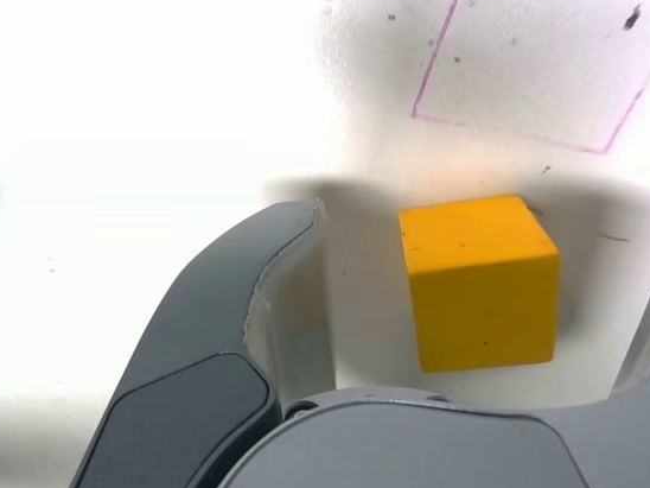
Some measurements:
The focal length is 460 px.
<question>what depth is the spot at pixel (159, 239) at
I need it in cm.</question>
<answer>17.5 cm</answer>
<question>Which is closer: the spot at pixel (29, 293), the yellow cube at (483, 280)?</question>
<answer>The yellow cube at (483, 280)</answer>
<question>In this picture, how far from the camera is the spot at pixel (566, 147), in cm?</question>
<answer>14.7 cm</answer>
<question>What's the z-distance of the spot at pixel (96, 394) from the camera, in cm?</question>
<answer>22.3 cm</answer>
